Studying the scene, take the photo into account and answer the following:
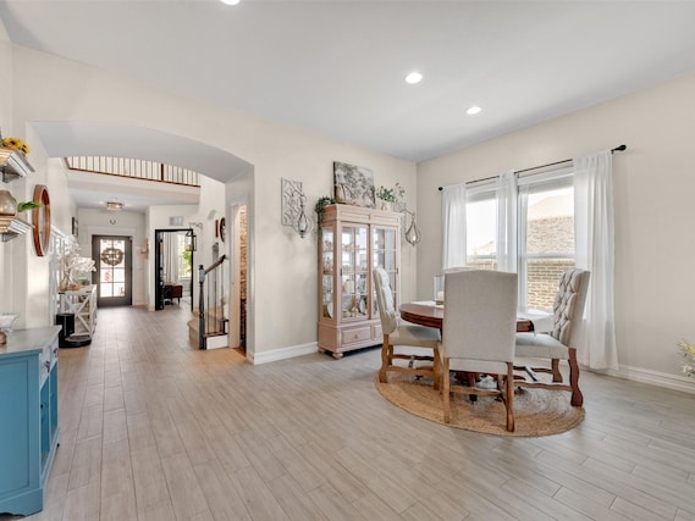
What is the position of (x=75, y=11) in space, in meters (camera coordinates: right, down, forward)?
(-1.87, -1.71, 2.14)

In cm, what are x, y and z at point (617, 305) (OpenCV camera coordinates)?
(280, 47, 334)

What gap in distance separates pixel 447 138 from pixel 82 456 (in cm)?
485

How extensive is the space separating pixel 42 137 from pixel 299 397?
3.34 m

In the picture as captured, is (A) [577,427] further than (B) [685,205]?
No

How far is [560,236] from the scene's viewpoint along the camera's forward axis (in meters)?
3.83

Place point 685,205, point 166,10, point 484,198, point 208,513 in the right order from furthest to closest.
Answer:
point 484,198
point 685,205
point 166,10
point 208,513

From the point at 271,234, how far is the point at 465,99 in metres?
2.63

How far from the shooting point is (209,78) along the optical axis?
294 cm

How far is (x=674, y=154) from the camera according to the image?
3023 mm

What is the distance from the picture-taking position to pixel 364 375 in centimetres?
335

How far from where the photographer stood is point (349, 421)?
2.38 meters

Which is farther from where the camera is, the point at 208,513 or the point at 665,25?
the point at 665,25

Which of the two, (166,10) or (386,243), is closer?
(166,10)

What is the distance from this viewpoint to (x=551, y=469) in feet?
6.08

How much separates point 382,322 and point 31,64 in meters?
3.70

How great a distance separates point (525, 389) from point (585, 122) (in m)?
2.97

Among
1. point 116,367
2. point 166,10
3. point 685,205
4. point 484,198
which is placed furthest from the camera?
point 484,198

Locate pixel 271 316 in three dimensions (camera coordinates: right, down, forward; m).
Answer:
(-0.93, 0.69, 3.85)

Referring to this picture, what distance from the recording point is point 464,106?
3.51 meters

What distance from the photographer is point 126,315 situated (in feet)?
23.2

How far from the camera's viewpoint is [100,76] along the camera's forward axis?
276 cm

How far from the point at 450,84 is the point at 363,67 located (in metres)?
0.89
